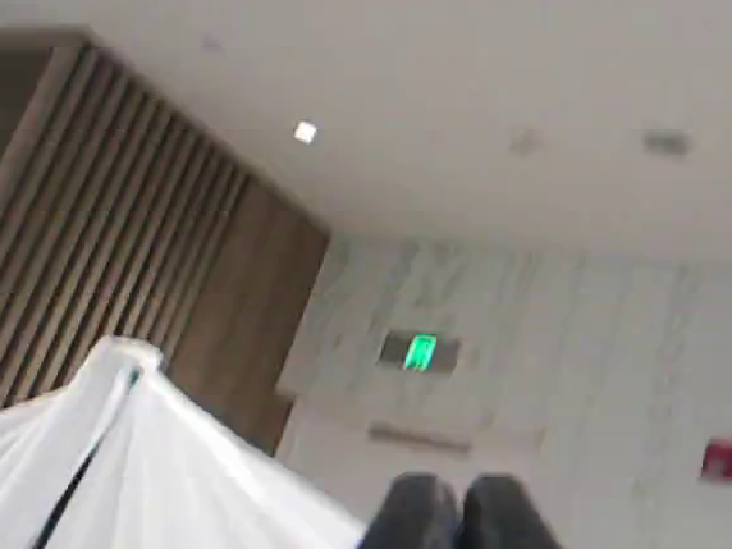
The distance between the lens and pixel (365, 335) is 4.059 m.
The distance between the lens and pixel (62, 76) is 3.134 m.
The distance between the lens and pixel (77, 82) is 3.170 m.
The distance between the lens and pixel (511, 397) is 3.719 m.
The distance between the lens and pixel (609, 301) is 3.642 m.
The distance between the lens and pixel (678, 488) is 3.358 m.
